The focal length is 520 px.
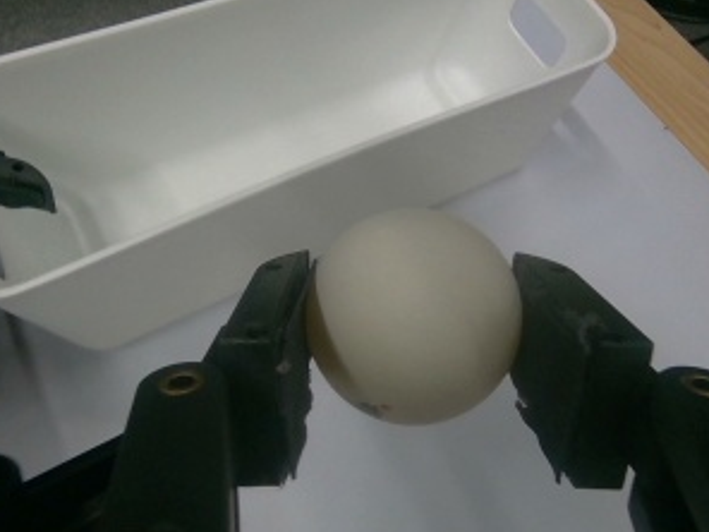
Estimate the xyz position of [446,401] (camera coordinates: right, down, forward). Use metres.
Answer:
(0.015, 0.022, 0.086)

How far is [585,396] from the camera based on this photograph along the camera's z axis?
72mm

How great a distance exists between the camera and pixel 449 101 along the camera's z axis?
32.1 centimetres

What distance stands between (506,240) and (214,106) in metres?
0.172

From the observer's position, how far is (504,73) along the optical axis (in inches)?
11.58

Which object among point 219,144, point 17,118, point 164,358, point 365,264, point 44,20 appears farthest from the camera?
point 44,20

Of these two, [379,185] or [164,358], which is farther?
[164,358]

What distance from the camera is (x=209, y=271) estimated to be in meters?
0.221

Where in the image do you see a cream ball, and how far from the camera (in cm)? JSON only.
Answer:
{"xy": [410, 315], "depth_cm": 8.4}

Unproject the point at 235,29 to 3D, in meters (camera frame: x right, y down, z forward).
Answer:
(-0.054, -0.107, 0.236)

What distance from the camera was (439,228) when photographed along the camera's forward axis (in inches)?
3.79

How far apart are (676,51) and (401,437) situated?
0.360m

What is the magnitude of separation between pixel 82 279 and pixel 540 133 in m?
0.218

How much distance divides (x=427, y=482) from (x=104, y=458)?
19.6cm

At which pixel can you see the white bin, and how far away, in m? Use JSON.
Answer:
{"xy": [211, 135], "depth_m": 0.286}

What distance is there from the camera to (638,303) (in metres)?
0.280

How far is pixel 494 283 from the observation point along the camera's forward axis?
0.297 ft

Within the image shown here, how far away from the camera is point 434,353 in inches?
3.26

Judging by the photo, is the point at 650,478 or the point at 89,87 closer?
the point at 650,478
